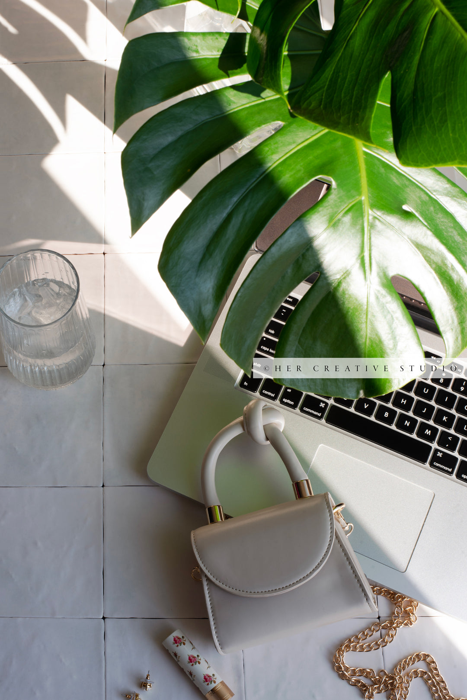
1. Give me the range from the camera to the black keyboard key seen at (378, 434). Roughly is fine.
63 cm
2. Give me the range from the camera to the handbag flap seen at (267, 547). Roughly is fine.
55 cm
3. Give me the range from the camera to the laptop trackpad seen at (373, 505). Roughly is fine.
61 cm
4. Give me the range from the camera to pixel (172, 349). Roughly is fine.
68 cm
